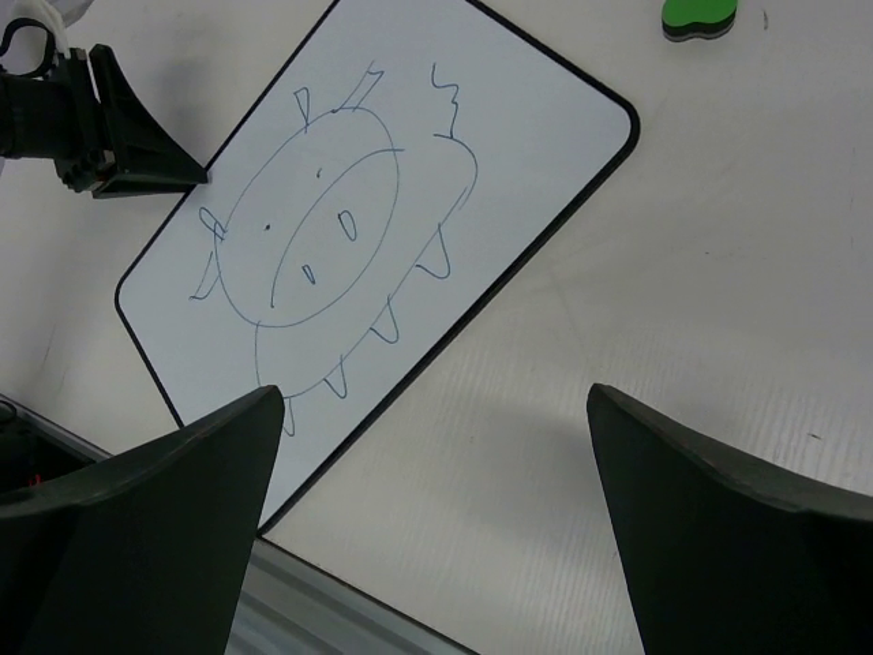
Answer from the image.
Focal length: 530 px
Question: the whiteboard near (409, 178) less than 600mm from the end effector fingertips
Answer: yes

